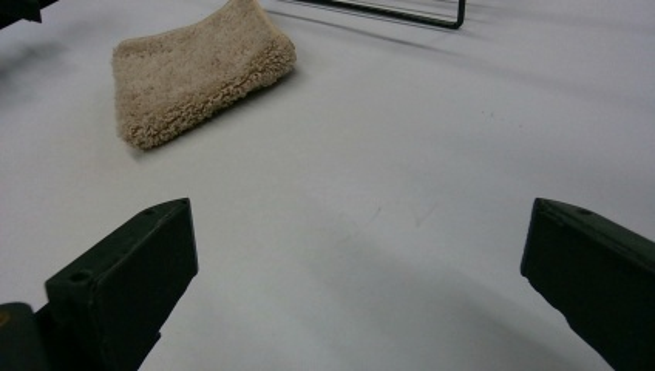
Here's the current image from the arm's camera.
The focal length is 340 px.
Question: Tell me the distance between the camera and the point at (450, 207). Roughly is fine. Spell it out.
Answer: fifteen centimetres

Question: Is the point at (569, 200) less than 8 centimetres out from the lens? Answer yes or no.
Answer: no

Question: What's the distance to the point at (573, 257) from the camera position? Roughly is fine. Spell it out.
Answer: seven centimetres

